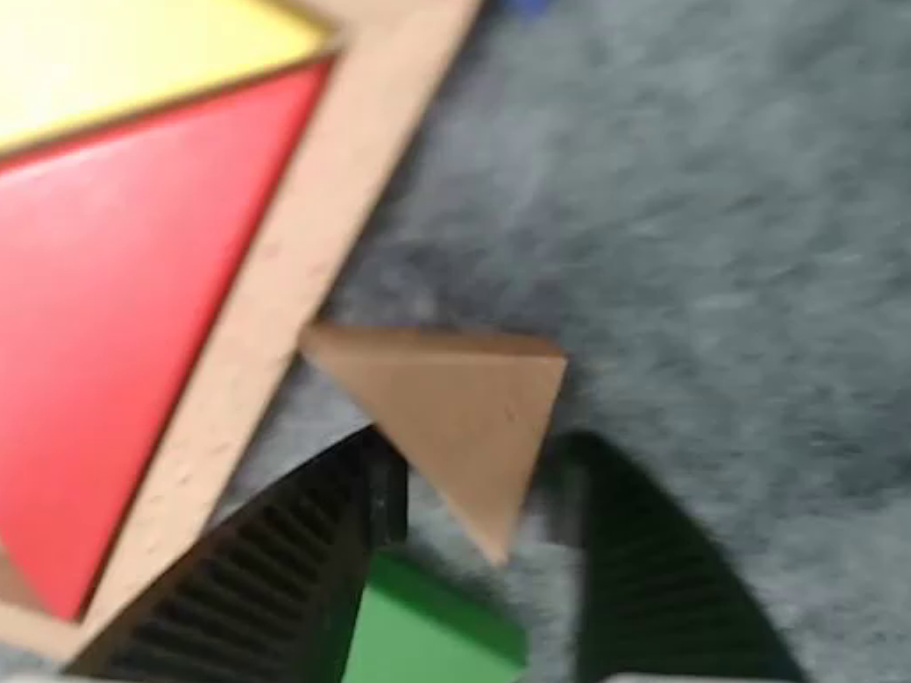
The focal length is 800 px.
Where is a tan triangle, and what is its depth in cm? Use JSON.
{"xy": [448, 400], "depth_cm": 10.7}
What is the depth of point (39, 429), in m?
0.111
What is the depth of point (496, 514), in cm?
11.7
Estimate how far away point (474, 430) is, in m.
0.109
